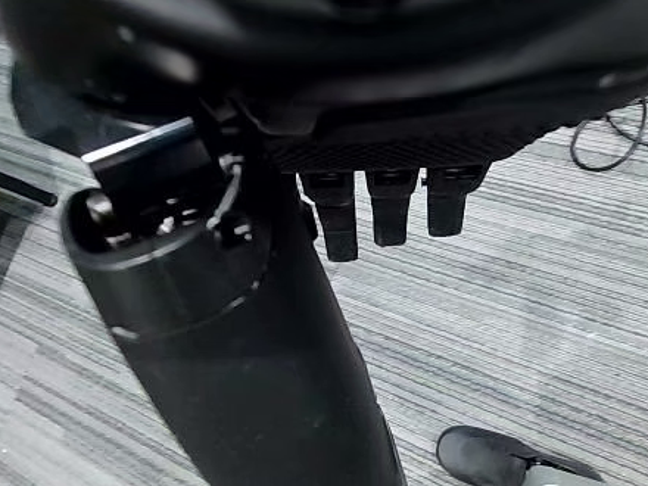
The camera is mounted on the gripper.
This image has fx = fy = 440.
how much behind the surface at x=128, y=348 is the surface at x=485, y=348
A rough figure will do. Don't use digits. five hundred twenty-two millimetres
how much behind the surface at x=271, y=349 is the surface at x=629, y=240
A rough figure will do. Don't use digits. four hundred ninety-nine millimetres
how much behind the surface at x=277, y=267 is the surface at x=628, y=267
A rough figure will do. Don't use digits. four hundred ninety-three millimetres
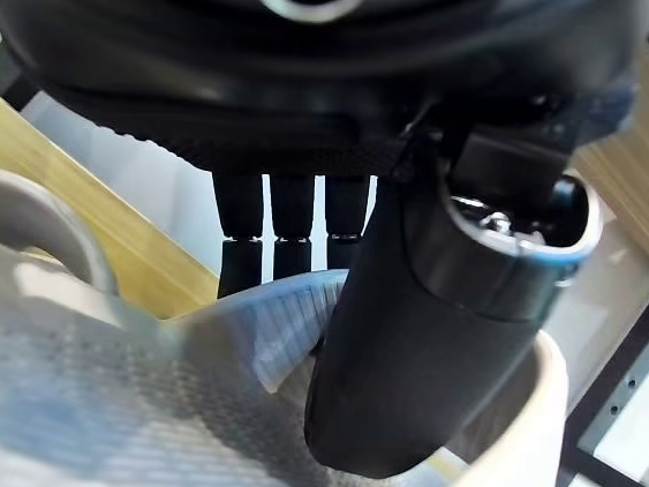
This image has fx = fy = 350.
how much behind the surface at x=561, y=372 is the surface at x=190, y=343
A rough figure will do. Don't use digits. twenty-four millimetres
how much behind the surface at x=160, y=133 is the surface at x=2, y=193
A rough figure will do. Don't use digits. seventy-five millimetres
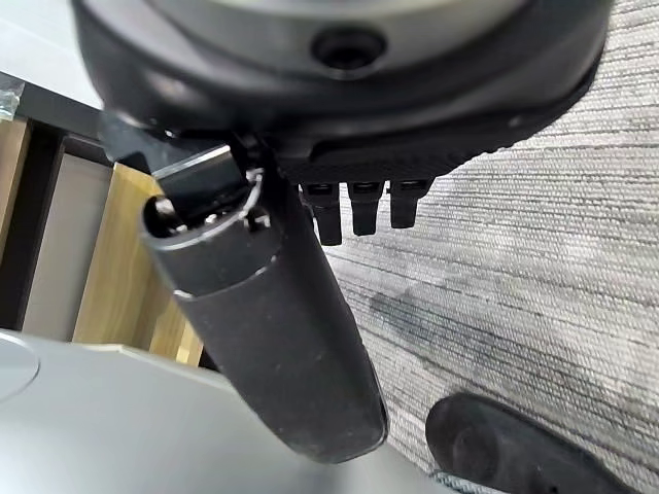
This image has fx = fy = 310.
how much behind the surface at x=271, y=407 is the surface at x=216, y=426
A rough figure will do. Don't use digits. thirty-eight millimetres
